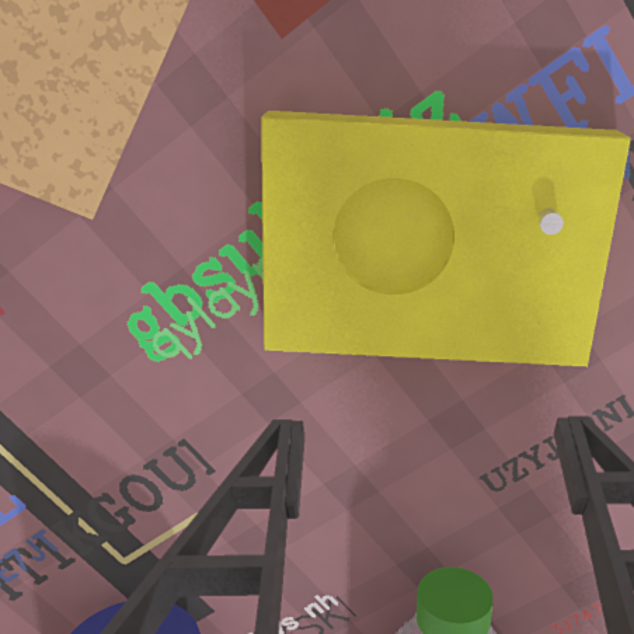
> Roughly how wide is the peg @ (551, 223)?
0.7 cm
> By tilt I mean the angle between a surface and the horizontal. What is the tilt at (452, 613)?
90°
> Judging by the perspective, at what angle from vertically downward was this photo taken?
24°
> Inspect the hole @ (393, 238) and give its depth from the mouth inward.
0.4 cm
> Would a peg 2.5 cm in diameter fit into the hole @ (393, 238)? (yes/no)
yes
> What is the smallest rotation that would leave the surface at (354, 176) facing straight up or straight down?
0°
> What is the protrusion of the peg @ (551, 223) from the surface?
0.6 cm
